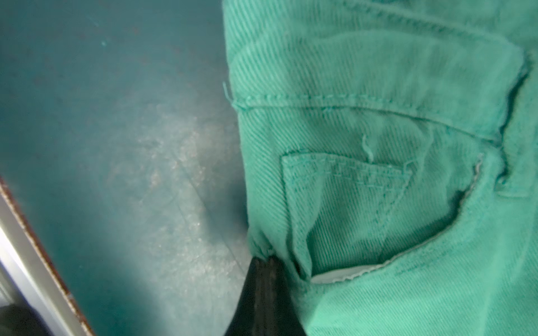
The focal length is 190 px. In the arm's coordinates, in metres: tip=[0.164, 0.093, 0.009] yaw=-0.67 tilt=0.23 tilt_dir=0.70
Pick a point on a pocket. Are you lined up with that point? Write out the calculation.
Pocket: at (344, 194)
Spot straight below the gripper: (267, 270)
Error right in the image ≈ 0.034 m
Error up in the image ≈ 0.041 m
Image right, in the arm's axes = (cos(yaw), sin(yaw)) = (cos(-0.67), sin(-0.67)) = (0.784, -0.621)
Image up, in the arm's axes = (-sin(yaw), cos(yaw)) = (0.621, 0.784)
Move = error right · image right + error up · image up = 0.034 · (0.784, -0.621) + 0.041 · (0.621, 0.784) = (0.052, 0.011) m
New position = tip + move = (0.164, 0.093) + (0.052, 0.011) = (0.216, 0.104) m
Length of the move = √(0.052² + 0.011²) = 0.053 m
Lined up (within 0.02 m)? 0.053 ≥ 0.02, so no
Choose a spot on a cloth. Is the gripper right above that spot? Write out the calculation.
Cloth: at (385, 102)
Spot straight below the gripper: (267, 270)
Error right in the image ≈ 0.047 m
Error up in the image ≈ 0.077 m
Image right, in the arm's axes = (cos(yaw), sin(yaw)) = (cos(-0.67), sin(-0.67)) = (0.784, -0.621)
Image up, in the arm's axes = (-sin(yaw), cos(yaw)) = (0.621, 0.784)
Move = error right · image right + error up · image up = 0.047 · (0.784, -0.621) + 0.077 · (0.621, 0.784) = (0.085, 0.031) m
New position = tip + move = (0.164, 0.093) + (0.085, 0.031) = (0.249, 0.124) m
Length of the move = √(0.085² + 0.031²) = 0.090 m
Lined up (within 0.02 m)? 0.090 ≥ 0.02, so no
